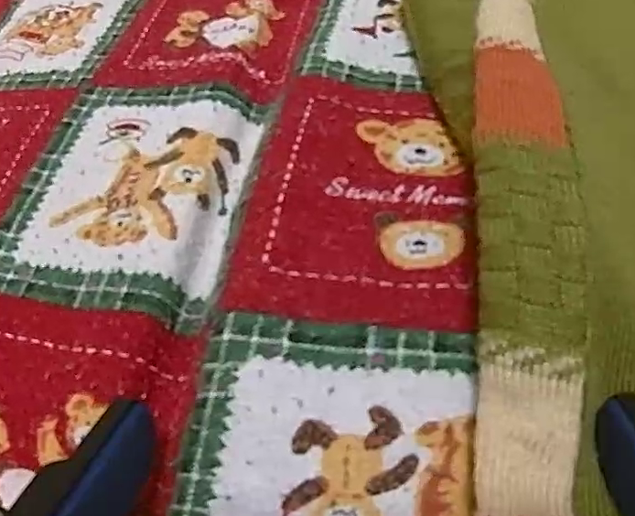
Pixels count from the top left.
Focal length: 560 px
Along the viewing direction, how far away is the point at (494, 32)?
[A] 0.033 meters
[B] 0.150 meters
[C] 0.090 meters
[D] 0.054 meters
[B]
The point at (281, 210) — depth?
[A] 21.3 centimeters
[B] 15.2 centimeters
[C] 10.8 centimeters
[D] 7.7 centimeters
[B]
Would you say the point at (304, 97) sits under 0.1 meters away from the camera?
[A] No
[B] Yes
[A]
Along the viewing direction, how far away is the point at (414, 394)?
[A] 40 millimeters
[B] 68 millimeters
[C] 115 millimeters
[C]
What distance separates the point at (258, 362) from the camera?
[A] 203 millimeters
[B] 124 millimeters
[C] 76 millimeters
[B]
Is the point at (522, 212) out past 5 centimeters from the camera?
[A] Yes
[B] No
[A]
